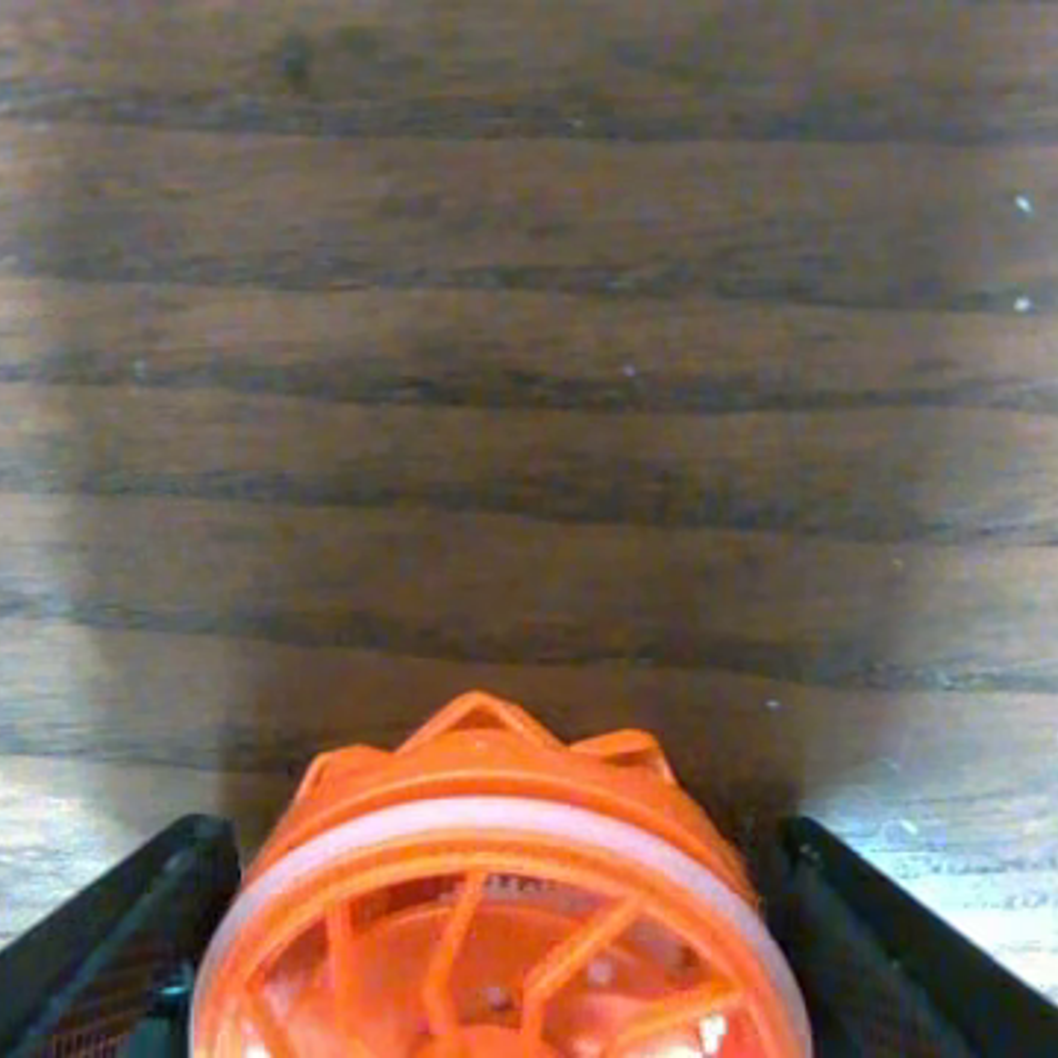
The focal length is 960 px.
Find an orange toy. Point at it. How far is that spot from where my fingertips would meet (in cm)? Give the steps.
Where the fingertips would meet: at (474, 869), depth ≈ 9.5 cm
Orange toy: at (498, 900), depth ≈ 7.3 cm
Forward = object depth - fingertip depth = 7.3 - 9.5 = -2.2 cm
Right of the fingertips ≈ 0.2 cm
Down from the fingertips ≈ -0.5 cm
Distance = √(forward² + right² + down²) = √((-2.2)² + 0.2² + (-0.5)²) = 2.3 cm
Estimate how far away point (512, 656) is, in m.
0.091
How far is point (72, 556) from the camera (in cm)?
9.0
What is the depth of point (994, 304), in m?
0.080
